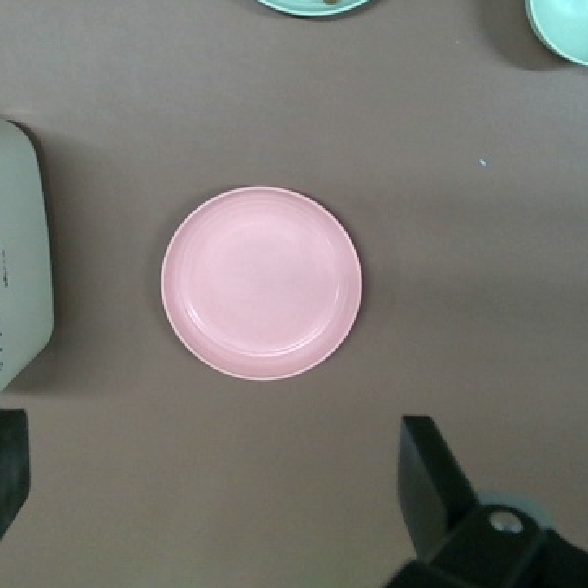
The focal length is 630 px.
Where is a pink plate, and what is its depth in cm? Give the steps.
Position in the image: (262, 283)
Edges: (161, 284), (363, 284)
Span in the image = 363 - 161 = 202 px
Actual span ≈ 20.2 cm
Depth = focal length × actual span / span in the image = 630 × 20.2 / 202 = 63.0 cm
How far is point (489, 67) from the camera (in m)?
0.599
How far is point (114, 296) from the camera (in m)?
0.655
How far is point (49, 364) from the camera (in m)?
0.670
